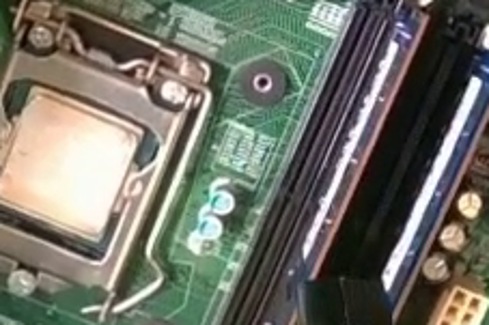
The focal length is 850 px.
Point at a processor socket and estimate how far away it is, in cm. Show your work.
Location: (67, 175)
Edge pixels: (35, 270), (126, 29)
Apparent size = sqrt((126 - 35)^2 + (270 - 29)^2) = 258 px
Actual size: about 6.7 cm
Distance from the camera = focal length * actual size / apparent size = 850 * 6.7 / 258 = 22.1 cm
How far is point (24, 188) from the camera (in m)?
0.215
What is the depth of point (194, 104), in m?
0.212
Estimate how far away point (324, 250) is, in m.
0.195
